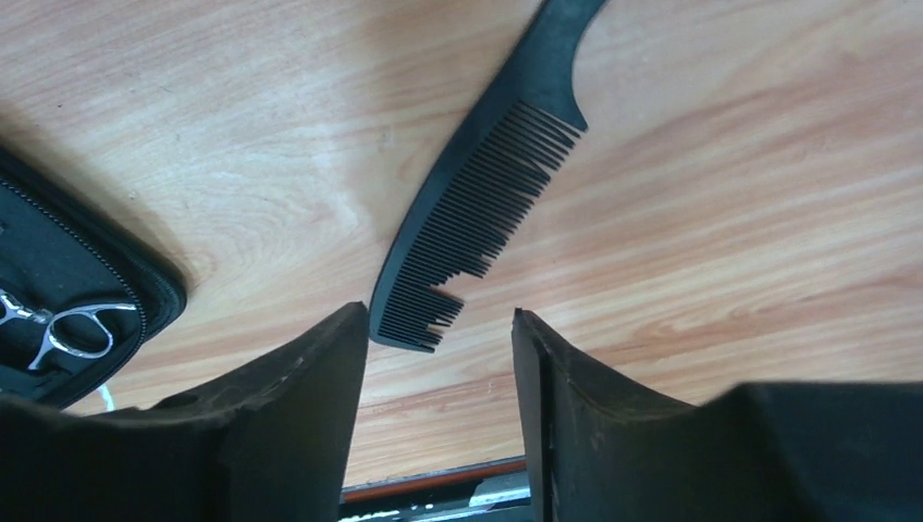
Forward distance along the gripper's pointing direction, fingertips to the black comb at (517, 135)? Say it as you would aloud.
Four centimetres.

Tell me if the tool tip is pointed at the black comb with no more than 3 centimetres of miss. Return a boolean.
False

